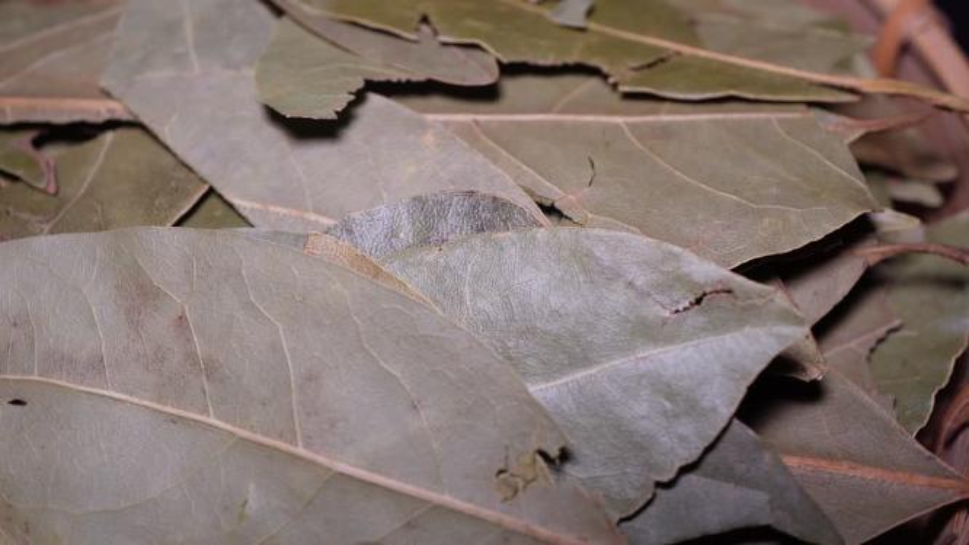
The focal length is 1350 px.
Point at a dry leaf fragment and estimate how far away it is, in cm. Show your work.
Position in the image: (667, 169)
Edge pixels: (409, 103), (872, 208)
Apparent span = √((872 − 409)² + (208 − 103)²) = 475 px
Real span ≈ 5.0 cm
Depth = focal length × real span ÷ apparent span = 1350 × 5.0 ÷ 475 = 14.2 cm
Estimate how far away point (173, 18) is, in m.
0.16
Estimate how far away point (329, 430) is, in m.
0.12
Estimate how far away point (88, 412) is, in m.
0.12
